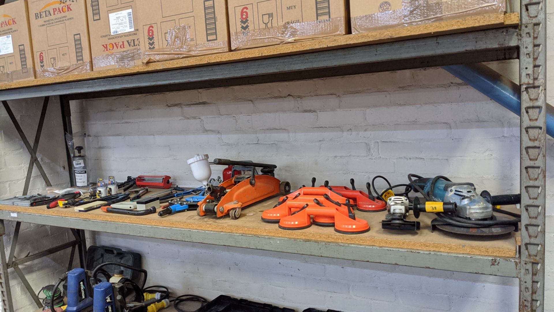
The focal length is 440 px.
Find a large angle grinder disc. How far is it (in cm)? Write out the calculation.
Position in the image: (475, 230)
Edge pixels: (431, 225), (514, 229)
Apparent size = √((514 − 431)² + (229 − 225)²) = 83 px
Physical size ≈ 24.4 cm
Depth = focal length × physical size / apparent size = 440 × 24.4 / 83 = 129.3 cm
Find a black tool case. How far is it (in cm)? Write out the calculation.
Position in the image: (114, 257)
Edge pixels: (86, 254), (142, 267)
Apparent size = √((142 − 86)² + (267 − 254)²) = 57 px
Physical size ≈ 33.9 cm
Depth = focal length × physical size / apparent size = 440 × 33.9 / 57 = 261.7 cm
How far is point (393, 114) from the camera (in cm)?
187.9
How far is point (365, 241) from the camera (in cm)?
134.9
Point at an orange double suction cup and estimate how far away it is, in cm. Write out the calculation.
Position in the image: (327, 211)
Edge pixels: (282, 218), (366, 221)
Apparent size = √((366 − 282)² + (221 − 218)²) = 84 px
Physical size ≈ 28.4 cm
Depth = focal length × physical size / apparent size = 440 × 28.4 / 84 = 148.8 cm
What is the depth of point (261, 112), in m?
2.14
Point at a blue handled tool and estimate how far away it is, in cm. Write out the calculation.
Position in the image: (174, 209)
Edge pixels: (158, 213), (195, 206)
Apparent size = √((195 − 158)² + (213 − 206)²) = 38 px
Physical size ≈ 15.0 cm
Depth = focal length × physical size / apparent size = 440 × 15.0 / 38 = 173.7 cm
